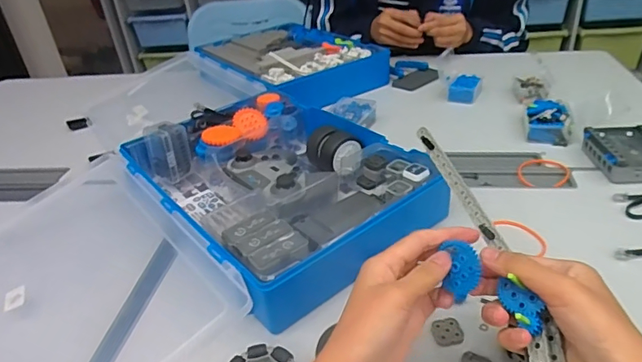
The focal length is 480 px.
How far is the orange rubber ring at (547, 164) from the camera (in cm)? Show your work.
Edges: (516, 173), (571, 173)
Actual size ~ 7.2 cm
Size in pixels = 571 - 516 = 55 px
Depth = focal length * actual size / size in pixels = 480 * 7.2 / 55 = 62.8 cm
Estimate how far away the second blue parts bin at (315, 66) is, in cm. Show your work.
Edges: (213, 43), (383, 86)
Actual size ~ 36.0 cm
Size in pixels = sqrt((383 - 213)**2 + (86 - 43)**2) = 175 px
Depth = focal length * actual size / size in pixels = 480 * 36.0 / 175 = 98.7 cm
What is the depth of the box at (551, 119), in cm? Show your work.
Edges: (524, 121), (572, 121)
Actual size ~ 7.0 cm
Size in pixels = 572 - 524 = 48 px
Depth = focal length * actual size / size in pixels = 480 * 7.0 / 48 = 70.0 cm
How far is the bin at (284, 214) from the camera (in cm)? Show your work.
Edges: (250, 312), (443, 179)
Actual size ~ 29.2 cm
Size in pixels = sqrt((443 - 250)**2 + (312 - 179)**2) = 234 px
Depth = focal length * actual size / size in pixels = 480 * 29.2 / 234 = 59.9 cm
